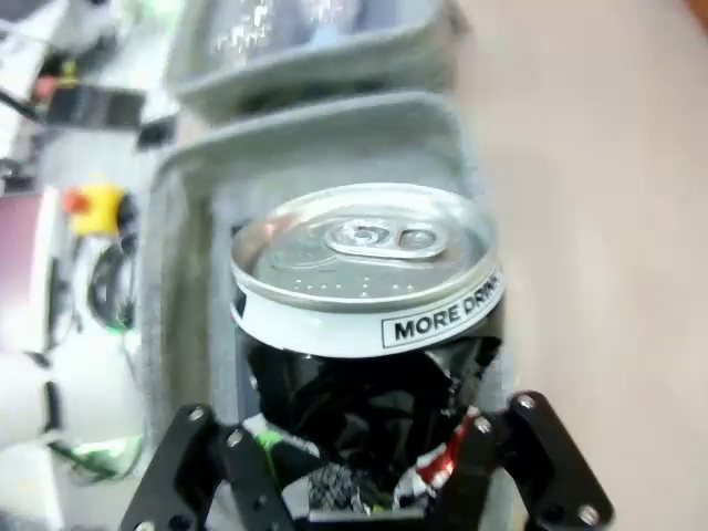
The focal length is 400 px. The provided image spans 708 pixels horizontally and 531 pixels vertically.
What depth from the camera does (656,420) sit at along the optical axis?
0.728 feet

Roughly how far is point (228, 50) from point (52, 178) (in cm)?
57.8

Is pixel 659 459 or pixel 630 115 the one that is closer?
pixel 659 459

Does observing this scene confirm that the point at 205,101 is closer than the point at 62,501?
Yes

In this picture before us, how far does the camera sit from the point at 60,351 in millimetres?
394

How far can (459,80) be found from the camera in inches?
12.17

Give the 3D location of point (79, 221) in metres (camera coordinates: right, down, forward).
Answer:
(-0.415, -0.078, 0.502)

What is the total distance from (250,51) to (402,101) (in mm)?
176

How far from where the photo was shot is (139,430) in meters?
0.46

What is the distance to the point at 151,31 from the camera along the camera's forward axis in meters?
0.64

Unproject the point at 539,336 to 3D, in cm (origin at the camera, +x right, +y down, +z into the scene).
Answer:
(12.9, 4.4, 25.8)

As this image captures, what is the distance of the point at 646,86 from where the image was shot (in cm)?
26.6

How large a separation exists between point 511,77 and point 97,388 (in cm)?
55.8

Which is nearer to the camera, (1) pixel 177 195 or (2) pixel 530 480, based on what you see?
(2) pixel 530 480

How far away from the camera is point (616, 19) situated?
284mm

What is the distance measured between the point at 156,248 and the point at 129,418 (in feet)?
1.07

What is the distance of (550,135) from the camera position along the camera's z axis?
0.28m
